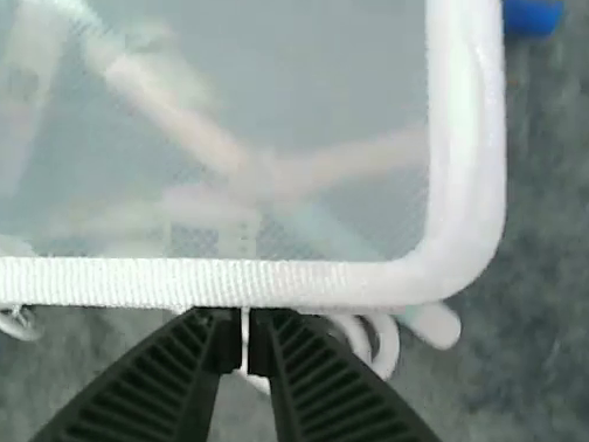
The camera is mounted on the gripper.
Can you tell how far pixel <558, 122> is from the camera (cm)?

16.2

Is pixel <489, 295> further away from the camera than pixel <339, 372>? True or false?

True

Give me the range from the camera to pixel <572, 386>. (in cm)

16.2

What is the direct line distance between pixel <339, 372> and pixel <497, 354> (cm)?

8.3

